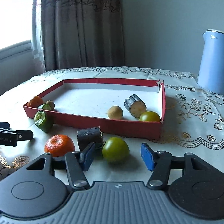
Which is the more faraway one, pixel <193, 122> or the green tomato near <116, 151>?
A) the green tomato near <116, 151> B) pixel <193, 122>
B
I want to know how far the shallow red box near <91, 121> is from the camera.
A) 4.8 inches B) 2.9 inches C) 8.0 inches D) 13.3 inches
C
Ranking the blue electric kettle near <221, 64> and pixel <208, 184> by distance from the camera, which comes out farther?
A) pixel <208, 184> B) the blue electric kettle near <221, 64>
B
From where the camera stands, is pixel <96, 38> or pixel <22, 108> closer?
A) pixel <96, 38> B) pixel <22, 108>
B
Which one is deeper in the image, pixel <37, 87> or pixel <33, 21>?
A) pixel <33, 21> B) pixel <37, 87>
A
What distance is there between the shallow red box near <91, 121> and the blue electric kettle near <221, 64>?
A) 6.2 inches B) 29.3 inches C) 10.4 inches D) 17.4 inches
D
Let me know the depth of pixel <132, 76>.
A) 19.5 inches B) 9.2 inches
A
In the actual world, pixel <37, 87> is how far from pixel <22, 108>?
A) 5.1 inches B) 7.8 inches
B
